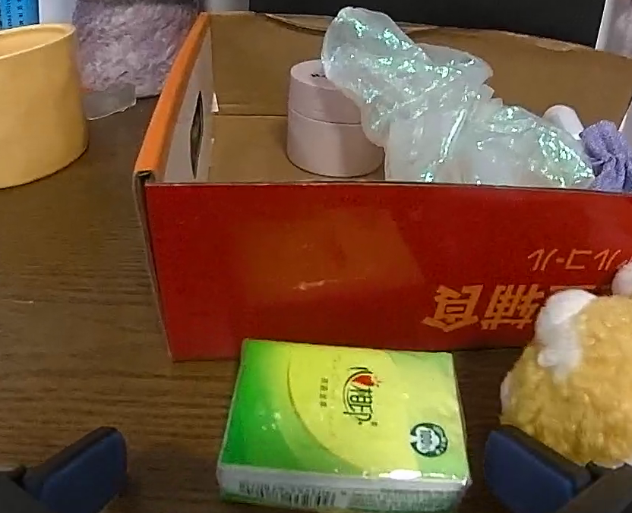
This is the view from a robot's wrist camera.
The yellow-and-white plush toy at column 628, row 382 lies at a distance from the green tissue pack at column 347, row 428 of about 75 mm.
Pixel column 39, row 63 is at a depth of 270 mm.
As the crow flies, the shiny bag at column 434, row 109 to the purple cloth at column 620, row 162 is 138 mm.
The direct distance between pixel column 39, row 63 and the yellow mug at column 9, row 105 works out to 28 mm.
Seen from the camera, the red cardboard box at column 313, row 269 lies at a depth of 170 mm.
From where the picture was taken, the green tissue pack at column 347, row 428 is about 148 mm away.
